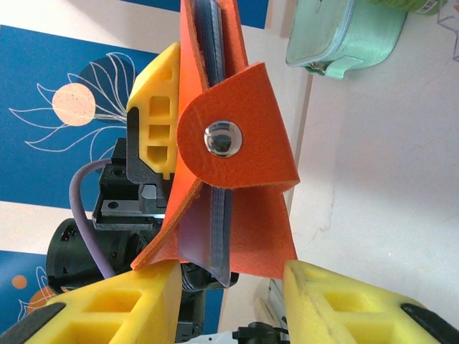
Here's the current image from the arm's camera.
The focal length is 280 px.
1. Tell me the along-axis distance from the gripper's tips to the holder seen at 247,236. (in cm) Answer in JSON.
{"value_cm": 0.6}
